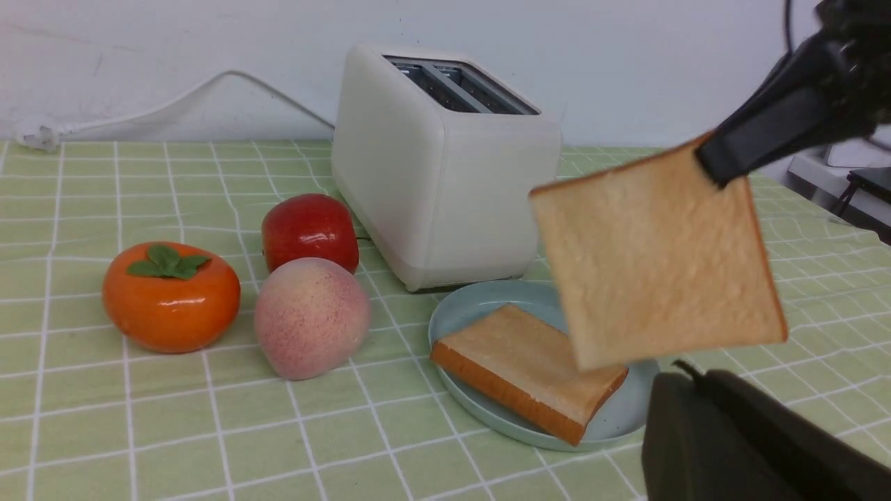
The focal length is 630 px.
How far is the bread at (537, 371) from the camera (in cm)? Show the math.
True size: about 11.2 cm
Edge pixels: (463, 329), (600, 407)
Size in pixels = sqrt((600 - 463)^2 + (407 - 329)^2) = 158 px
Distance = focal length * true size / size in pixels = 630 * 11.2 / 158 = 44.7 cm
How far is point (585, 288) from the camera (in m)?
0.386
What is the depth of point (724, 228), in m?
0.354
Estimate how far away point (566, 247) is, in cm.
39.1
